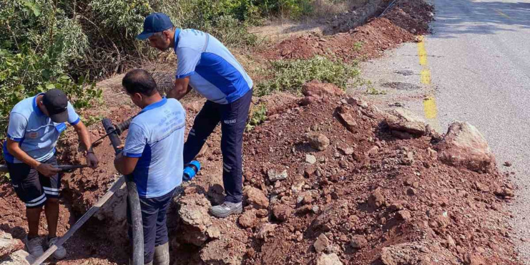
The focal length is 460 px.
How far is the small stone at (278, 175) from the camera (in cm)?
459.4
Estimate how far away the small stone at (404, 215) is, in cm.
348.6
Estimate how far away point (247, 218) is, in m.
4.25
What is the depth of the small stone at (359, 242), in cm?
352.5
